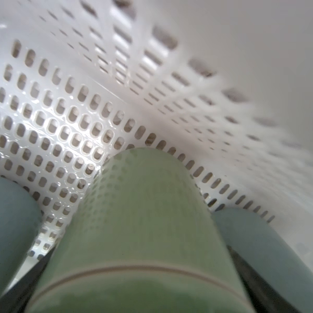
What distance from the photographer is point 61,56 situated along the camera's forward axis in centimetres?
10.6

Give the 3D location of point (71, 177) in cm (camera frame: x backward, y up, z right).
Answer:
(-14.1, -1.6, -7.1)

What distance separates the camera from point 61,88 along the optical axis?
0.115 m

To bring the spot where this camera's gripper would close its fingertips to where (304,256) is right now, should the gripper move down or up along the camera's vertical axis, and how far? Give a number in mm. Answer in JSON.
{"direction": "down", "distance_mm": 31}

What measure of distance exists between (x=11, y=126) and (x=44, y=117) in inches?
1.04

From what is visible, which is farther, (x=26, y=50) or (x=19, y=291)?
(x=26, y=50)

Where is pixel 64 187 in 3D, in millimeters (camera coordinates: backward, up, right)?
(-143, -24, -78)

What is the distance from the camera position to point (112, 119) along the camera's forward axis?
126mm

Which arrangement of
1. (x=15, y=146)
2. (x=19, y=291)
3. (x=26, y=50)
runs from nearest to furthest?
(x=19, y=291), (x=26, y=50), (x=15, y=146)

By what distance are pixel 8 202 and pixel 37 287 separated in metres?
0.090

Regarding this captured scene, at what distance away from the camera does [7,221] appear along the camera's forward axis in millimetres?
113

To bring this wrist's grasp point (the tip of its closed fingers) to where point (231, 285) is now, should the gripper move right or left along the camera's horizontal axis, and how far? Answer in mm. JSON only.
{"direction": "right", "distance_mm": 28}

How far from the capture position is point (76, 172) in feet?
0.457

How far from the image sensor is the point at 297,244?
17.1 cm

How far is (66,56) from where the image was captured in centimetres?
10.6

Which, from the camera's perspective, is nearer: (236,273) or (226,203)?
(236,273)

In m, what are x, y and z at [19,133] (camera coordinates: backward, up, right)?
(-0.124, 0.016, -0.103)

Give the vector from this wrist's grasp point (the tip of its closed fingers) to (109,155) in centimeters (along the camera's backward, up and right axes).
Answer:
(-4.1, 5.1, -3.0)

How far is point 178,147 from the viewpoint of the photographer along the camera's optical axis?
0.138 metres

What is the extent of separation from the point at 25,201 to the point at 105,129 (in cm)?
8.5

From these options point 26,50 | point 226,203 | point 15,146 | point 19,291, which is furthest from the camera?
point 226,203

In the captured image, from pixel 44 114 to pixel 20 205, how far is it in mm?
68

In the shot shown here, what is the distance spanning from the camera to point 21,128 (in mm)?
122

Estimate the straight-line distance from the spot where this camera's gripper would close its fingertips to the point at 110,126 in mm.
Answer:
83

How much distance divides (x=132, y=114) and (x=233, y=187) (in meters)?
0.102

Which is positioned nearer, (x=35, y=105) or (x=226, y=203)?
(x=35, y=105)

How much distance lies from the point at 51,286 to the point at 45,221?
137mm
